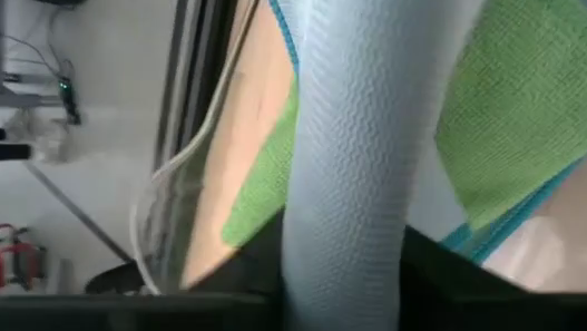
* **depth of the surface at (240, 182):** 250 mm.
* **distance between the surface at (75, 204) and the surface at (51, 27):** 1101 mm.
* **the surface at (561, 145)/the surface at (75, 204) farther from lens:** The surface at (75, 204).
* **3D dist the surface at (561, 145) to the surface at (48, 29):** 2765 mm.
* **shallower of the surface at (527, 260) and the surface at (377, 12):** The surface at (377, 12).
